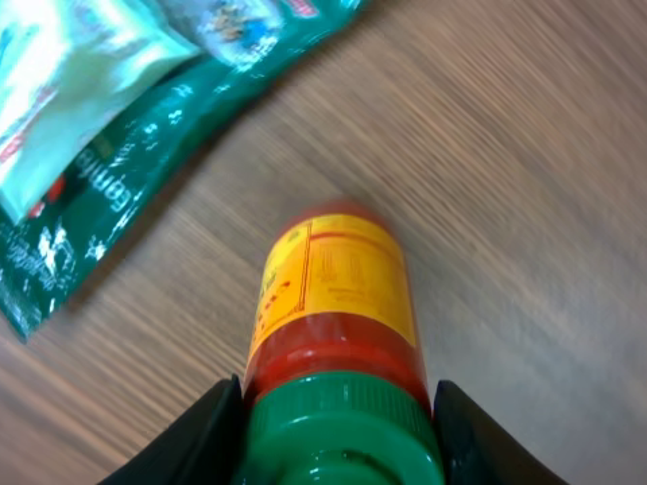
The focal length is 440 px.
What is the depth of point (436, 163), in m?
0.217
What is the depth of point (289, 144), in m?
0.220
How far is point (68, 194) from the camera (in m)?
0.219
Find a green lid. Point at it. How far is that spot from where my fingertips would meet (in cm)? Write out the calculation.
Where the fingertips would meet: pixel (335, 401), depth ≈ 9.5 cm
Green lid: pixel (339, 426), depth ≈ 7.2 cm
Forward = object depth - fingertip depth = 7.2 - 9.5 = -2.3 cm
Right of the fingertips ≈ 0.1 cm
Down from the fingertips ≈ -0.4 cm
Straight-line distance = sqrt(forward^2 + right^2 + down^2) = sqrt((-2.3)^2 + 0.1^2 + (-0.4)^2) = 2.3 cm
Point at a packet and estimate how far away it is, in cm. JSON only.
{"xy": [31, 260], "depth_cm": 23.2}
